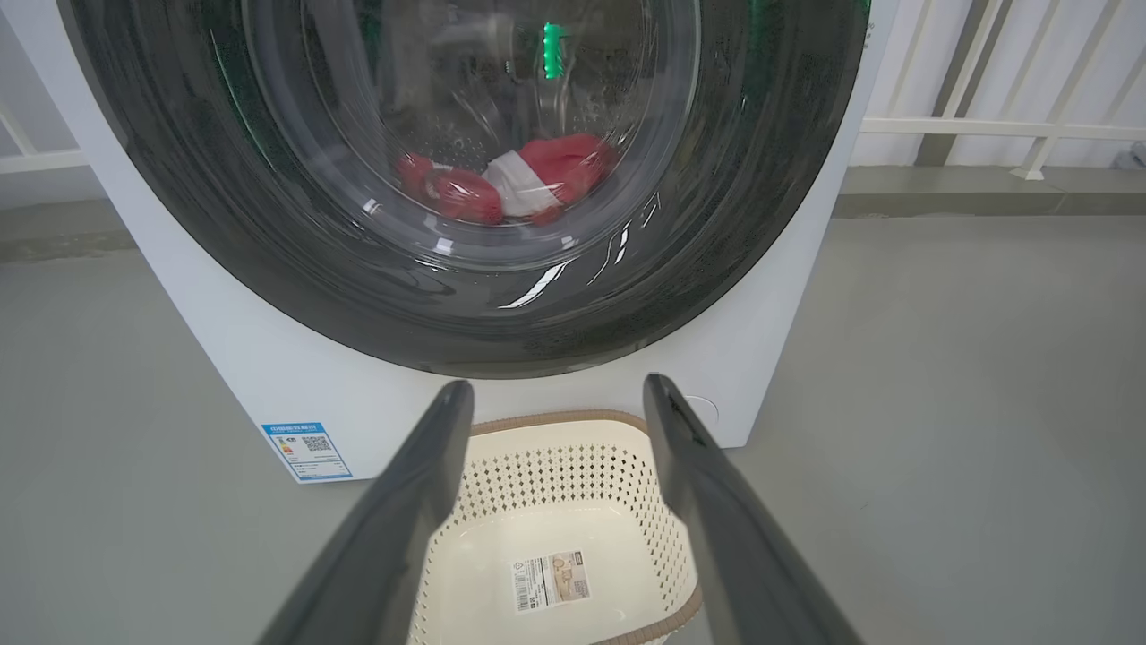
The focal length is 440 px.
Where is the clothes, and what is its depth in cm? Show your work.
Pixel: (560, 161)
Edge pixels: (414, 196), (607, 173)
Span in the image = √((607 - 414)² + (196 - 173)²) = 194 px
True span ≈ 18.7 cm
Distance = focal length × true span / span in the image = 440 × 18.7 / 194 = 42.4 cm
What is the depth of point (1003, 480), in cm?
53.8
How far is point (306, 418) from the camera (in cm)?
46.5
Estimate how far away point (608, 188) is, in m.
0.40
